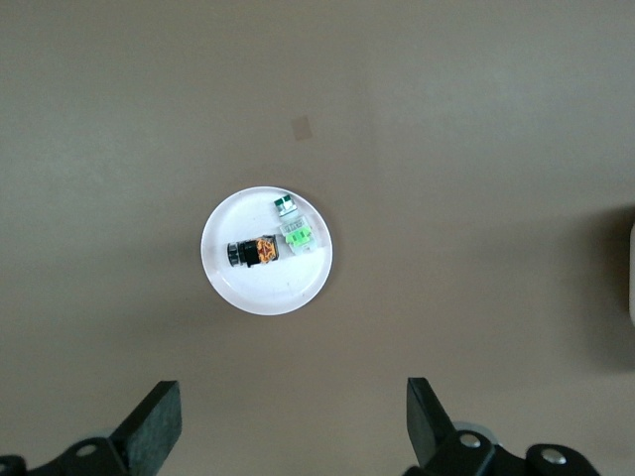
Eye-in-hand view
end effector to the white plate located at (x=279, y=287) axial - 0.401 metres
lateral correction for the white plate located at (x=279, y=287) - Left
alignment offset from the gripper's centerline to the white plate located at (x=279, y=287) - Left 0.051 metres, down 0.039 metres
